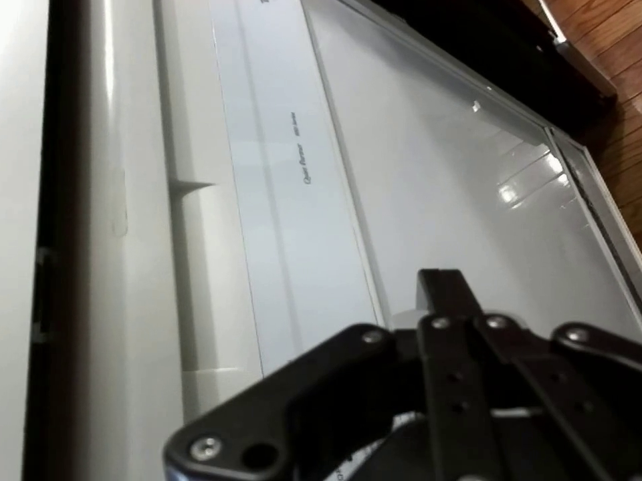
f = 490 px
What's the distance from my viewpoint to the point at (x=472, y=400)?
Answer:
approximately 89 mm
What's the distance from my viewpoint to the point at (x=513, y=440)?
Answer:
approximately 85 mm
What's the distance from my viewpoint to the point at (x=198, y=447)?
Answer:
approximately 86 mm
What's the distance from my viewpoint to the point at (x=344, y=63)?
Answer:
approximately 401 mm
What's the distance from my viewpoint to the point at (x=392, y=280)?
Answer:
approximately 303 mm
